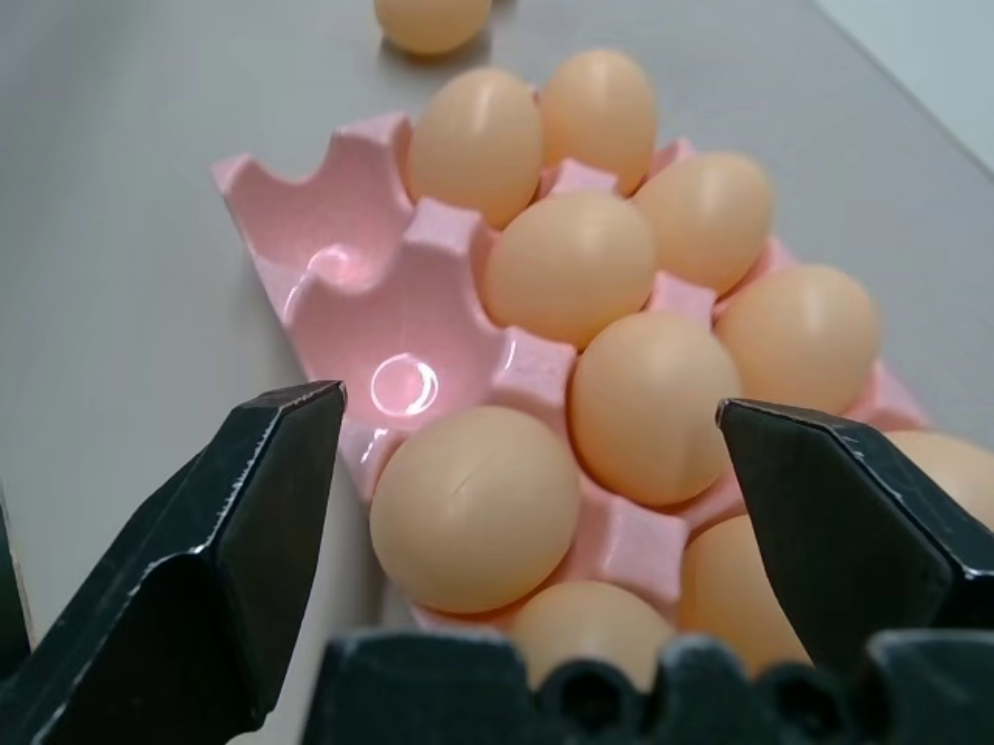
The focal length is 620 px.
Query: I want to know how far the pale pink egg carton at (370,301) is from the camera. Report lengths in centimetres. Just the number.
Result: 16.0
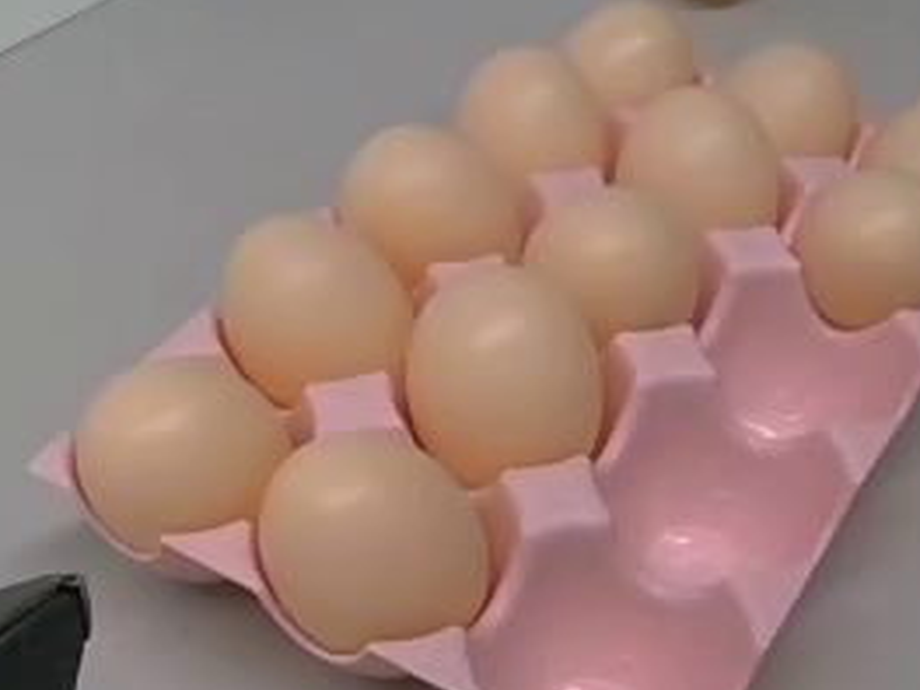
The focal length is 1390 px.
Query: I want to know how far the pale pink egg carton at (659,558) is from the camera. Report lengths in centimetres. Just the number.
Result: 27.4
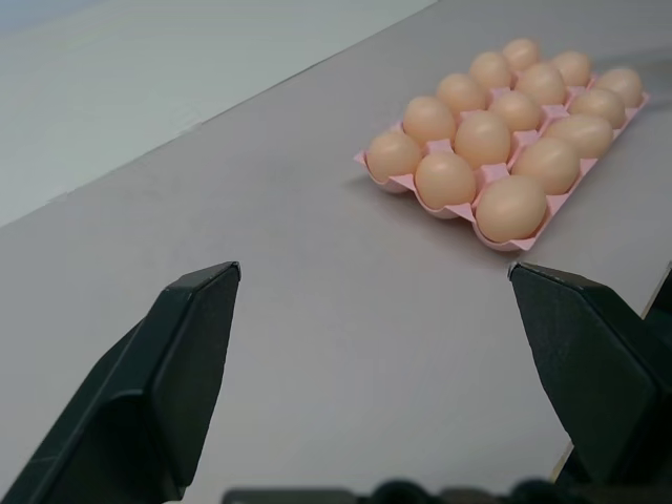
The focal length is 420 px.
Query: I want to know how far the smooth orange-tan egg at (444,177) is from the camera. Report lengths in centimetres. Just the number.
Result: 26.3
